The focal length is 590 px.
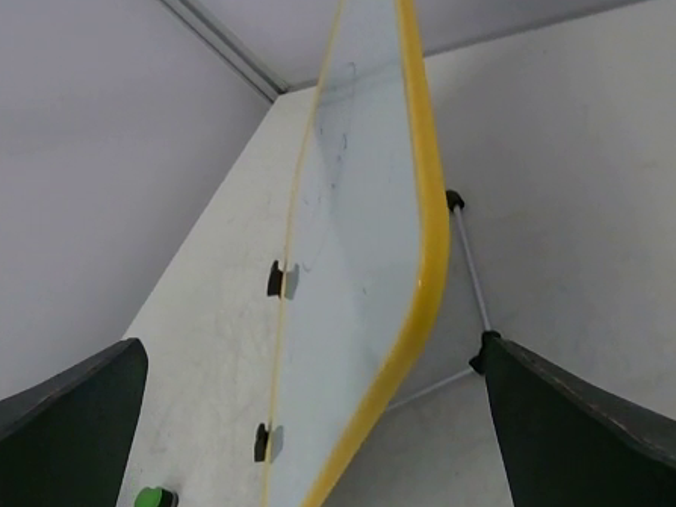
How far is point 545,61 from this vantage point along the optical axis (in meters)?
0.46

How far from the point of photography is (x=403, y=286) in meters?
0.15

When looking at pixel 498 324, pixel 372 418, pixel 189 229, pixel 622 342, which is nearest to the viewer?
pixel 372 418

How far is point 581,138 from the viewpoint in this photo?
1.242 feet

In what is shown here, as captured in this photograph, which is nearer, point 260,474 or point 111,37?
point 260,474

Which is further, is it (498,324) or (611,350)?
(498,324)

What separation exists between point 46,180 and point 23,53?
15.0 cm

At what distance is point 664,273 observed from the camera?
28.6cm

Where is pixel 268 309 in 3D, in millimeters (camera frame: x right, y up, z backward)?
(-63, -51, -532)

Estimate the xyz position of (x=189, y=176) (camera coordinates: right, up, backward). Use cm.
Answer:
(-20.9, 10.8, -83.1)

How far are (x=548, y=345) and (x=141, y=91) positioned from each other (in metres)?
0.66

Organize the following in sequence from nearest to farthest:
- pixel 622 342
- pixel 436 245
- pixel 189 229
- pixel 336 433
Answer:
1. pixel 436 245
2. pixel 336 433
3. pixel 622 342
4. pixel 189 229

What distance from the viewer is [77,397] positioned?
10.7 cm

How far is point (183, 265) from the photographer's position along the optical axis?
0.75 metres

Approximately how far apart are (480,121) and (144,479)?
16.68 inches

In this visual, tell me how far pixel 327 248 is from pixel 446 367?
114mm

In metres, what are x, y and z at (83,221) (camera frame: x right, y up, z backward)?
(-0.330, 0.041, -0.757)

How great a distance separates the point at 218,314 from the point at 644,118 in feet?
1.36

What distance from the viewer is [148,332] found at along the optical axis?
70.6cm

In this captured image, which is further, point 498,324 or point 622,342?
point 498,324

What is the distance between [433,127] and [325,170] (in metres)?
0.19

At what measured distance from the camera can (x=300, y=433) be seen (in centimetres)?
27.0

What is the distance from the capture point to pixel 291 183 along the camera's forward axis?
65.8cm
